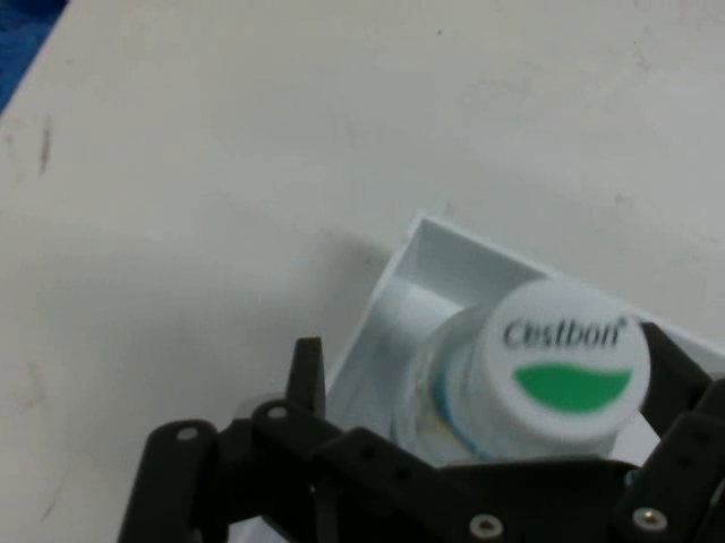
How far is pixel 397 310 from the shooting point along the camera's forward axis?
0.294 m

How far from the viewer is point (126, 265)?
12.38 inches

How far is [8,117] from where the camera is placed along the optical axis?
0.346 m

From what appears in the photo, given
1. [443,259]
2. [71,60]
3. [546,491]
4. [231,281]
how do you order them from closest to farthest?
[546,491]
[443,259]
[231,281]
[71,60]

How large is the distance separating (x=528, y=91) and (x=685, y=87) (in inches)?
3.10

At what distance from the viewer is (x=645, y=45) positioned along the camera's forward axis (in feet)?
1.177

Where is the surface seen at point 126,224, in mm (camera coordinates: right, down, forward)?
(-111, -22, 322)

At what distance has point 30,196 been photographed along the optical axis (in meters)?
0.329

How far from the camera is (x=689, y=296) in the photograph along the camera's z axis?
1.004ft

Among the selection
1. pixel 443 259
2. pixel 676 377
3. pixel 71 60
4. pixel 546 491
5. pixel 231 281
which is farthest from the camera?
pixel 71 60

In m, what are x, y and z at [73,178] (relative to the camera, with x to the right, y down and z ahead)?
(-0.139, -0.045, 0.332)

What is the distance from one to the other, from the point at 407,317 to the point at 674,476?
0.656 ft

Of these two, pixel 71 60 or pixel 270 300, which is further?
pixel 71 60

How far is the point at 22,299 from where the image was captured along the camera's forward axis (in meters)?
0.308

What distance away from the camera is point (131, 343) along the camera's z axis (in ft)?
0.985

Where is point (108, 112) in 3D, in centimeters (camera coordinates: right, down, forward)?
(-12.8, -8.0, 34.6)

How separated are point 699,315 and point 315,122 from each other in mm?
199

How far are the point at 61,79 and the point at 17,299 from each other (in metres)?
0.120

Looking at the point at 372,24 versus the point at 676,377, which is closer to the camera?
the point at 676,377

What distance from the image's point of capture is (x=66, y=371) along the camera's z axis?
11.64 inches

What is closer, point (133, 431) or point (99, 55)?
point (133, 431)

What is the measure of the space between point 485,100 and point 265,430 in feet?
0.855

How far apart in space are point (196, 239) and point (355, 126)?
9.6 centimetres
